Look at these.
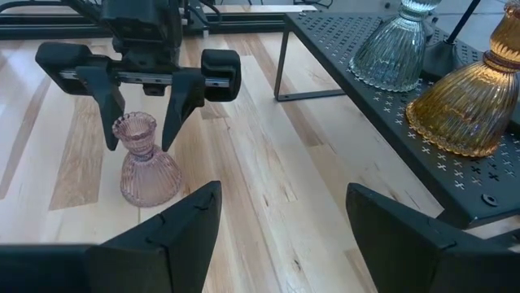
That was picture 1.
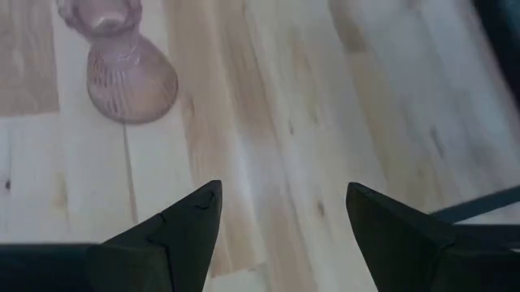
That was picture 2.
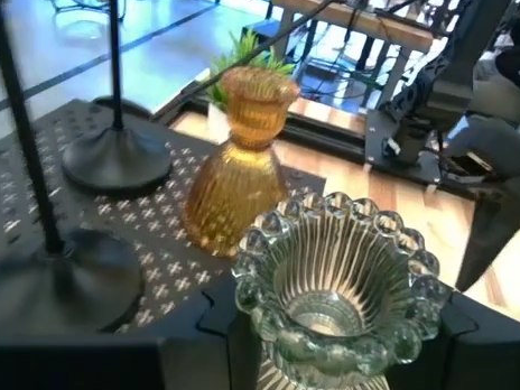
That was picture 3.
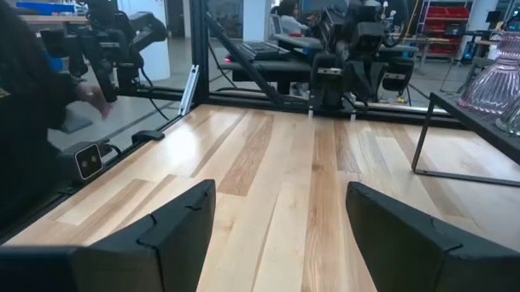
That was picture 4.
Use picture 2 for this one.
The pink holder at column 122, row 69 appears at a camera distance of 17.2 cm.
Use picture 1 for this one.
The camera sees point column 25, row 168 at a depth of 30.8 cm.
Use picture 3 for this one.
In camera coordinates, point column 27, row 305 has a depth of 15.9 cm.
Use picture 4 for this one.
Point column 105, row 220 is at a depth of 33.7 cm.
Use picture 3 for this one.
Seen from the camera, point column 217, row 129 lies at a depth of 50.4 cm.
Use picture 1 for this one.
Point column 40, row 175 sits 30.3 cm from the camera.
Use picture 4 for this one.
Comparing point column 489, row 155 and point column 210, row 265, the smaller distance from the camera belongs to point column 210, row 265.
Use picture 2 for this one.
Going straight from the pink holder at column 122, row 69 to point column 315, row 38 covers 19.4 cm.
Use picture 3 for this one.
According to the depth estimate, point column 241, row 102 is 18.4 cm from the camera.
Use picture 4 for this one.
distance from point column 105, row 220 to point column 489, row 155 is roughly 68.4 cm
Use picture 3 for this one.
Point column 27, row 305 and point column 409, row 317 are 15.8 cm apart.
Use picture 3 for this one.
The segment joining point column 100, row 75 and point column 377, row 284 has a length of 235.5 cm.
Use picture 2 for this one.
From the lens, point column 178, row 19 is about 24.4 cm away.
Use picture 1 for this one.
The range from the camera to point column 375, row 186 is 34.5 cm.
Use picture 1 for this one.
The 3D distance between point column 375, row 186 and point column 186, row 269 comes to 32.4 cm.
